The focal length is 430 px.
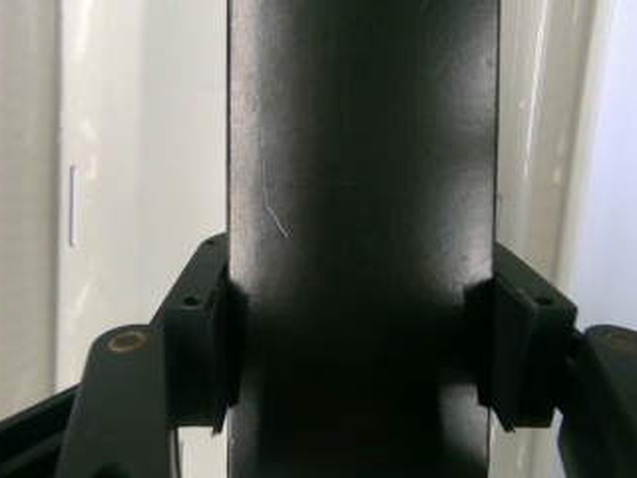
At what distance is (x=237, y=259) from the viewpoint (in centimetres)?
7.9

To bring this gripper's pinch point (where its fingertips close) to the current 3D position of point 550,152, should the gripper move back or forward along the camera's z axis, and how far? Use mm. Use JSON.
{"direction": "forward", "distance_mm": 49}

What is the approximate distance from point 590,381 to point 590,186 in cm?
12.4

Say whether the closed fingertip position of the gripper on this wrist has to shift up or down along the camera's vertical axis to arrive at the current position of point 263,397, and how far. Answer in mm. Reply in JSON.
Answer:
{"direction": "down", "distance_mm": 22}

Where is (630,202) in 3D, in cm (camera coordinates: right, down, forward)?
(11.5, -1.4, 16.4)

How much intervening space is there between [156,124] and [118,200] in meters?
0.036

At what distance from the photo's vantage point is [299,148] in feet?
0.252

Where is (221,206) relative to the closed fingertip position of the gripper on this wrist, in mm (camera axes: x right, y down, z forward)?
(-45, -21, 64)

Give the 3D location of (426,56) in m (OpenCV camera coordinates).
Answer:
(0.019, -0.032, 0.076)

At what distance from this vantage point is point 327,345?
8.0 cm

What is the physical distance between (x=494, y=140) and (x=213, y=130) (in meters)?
0.124

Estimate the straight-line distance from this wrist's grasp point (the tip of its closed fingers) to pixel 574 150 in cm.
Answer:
11.0

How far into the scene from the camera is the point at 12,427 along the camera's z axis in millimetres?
60

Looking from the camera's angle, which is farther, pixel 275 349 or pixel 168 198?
pixel 168 198

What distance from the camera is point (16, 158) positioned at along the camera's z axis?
0.165 meters

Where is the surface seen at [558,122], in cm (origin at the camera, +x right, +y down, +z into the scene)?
(8.8, -4.3, 16.2)

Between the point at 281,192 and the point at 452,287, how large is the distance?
3.6 centimetres

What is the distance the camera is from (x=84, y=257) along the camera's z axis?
0.186 meters

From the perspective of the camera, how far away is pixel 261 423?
0.081 m

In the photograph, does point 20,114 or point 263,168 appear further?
point 20,114

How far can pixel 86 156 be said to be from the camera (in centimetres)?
18.1

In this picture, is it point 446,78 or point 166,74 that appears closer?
point 446,78

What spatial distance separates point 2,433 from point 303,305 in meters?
0.049

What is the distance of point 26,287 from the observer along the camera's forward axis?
6.95 inches
